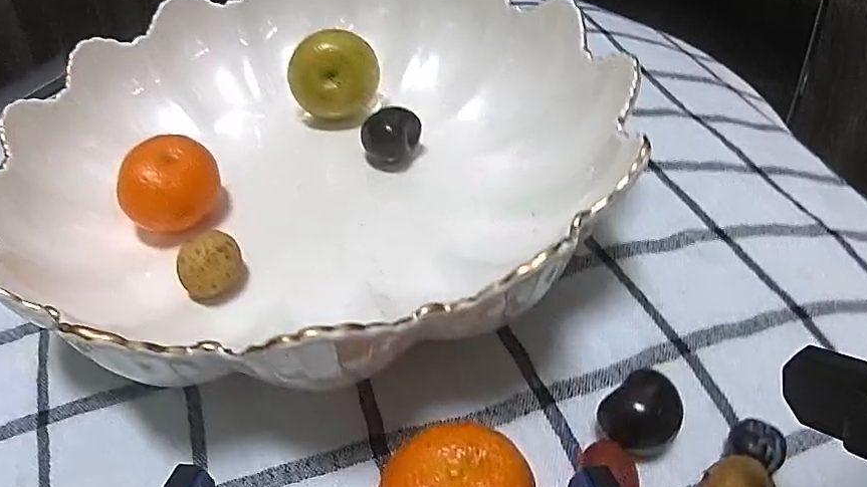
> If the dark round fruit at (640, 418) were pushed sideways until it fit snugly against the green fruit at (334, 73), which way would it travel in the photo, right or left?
left
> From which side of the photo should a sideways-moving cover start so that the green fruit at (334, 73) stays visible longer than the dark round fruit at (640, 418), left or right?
right
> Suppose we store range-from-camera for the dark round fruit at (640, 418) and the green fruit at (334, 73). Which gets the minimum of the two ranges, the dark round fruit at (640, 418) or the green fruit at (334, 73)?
the dark round fruit
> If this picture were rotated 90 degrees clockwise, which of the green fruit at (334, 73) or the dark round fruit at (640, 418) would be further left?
the dark round fruit
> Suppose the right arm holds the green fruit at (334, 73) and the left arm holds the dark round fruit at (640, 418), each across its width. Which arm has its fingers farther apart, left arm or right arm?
right arm
